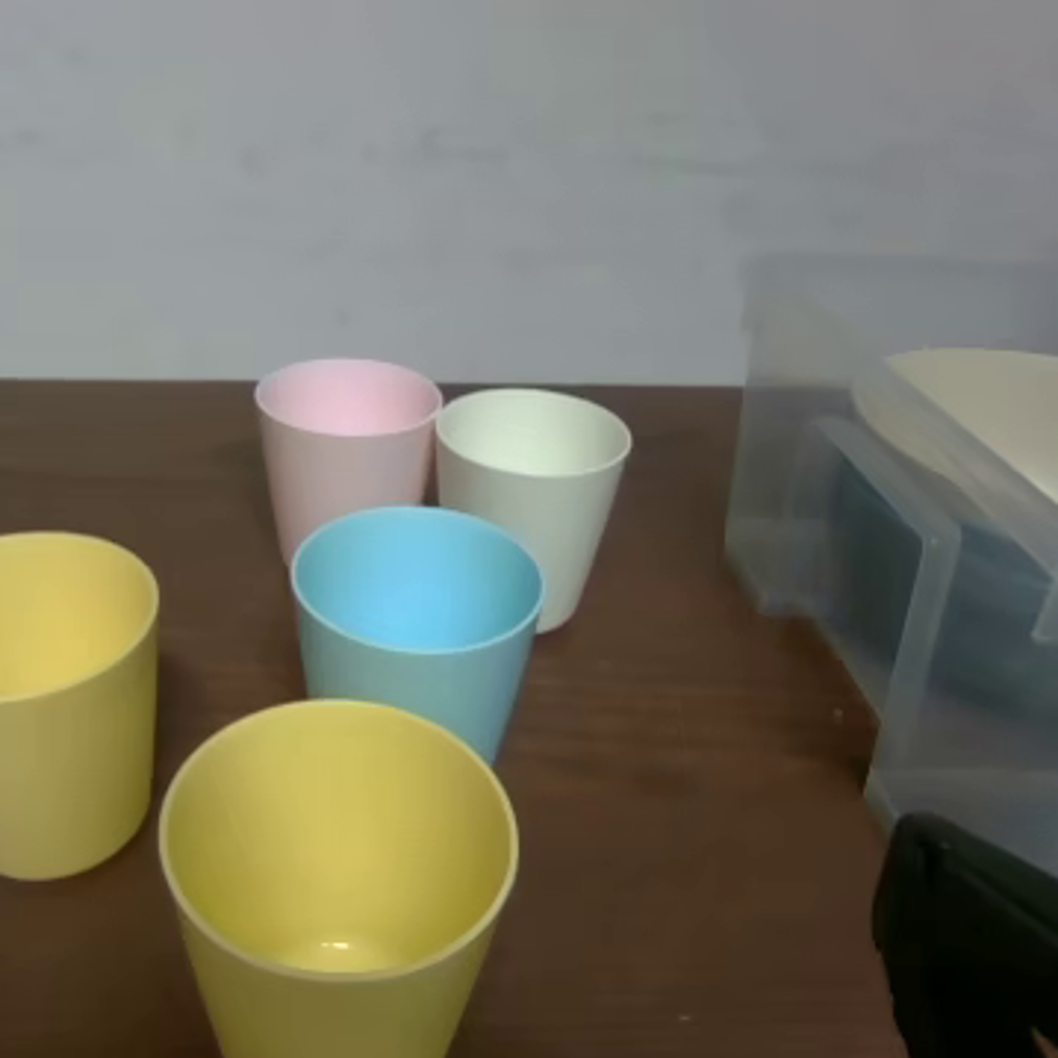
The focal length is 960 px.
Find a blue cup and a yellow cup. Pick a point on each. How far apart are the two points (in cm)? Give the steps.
Blue cup: pixel (417, 584), depth ≈ 32.2 cm
Yellow cup: pixel (13, 643), depth ≈ 29.4 cm
Offset in the image plane ≈ 12.6 cm
Depth offset = 32.2 - 29.4 = 2.8 cm
Distance = √(offset in the image plane² + depth offset²) = √(12.6² + 2.8²) = 12.9 cm
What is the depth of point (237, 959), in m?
0.18
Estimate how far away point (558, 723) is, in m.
0.36
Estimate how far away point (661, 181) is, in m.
0.55
